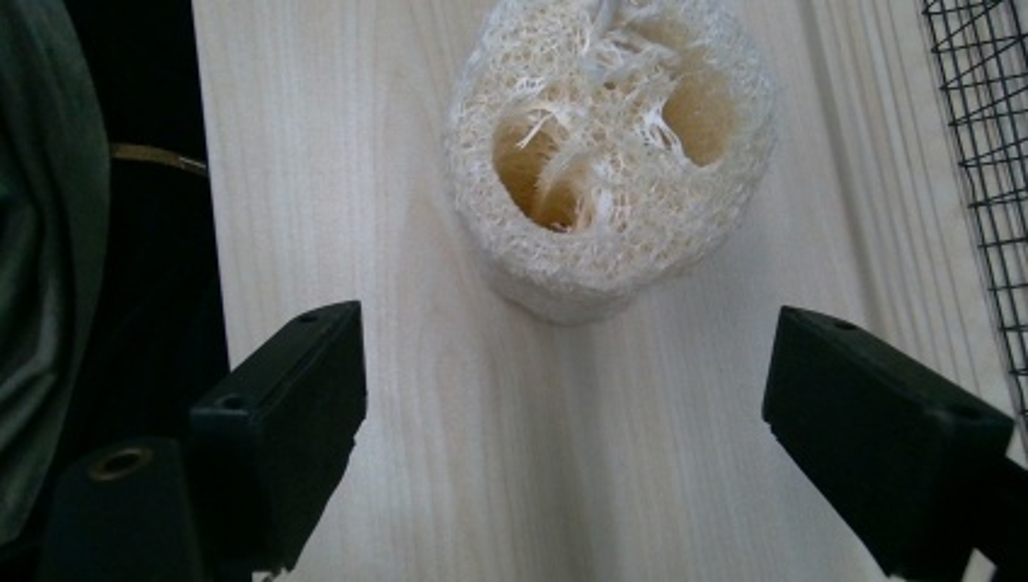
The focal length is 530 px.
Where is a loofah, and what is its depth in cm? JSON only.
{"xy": [612, 120], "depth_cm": 9.5}
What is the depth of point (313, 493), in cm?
7.7
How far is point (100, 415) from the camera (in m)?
0.26
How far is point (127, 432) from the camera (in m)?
0.26
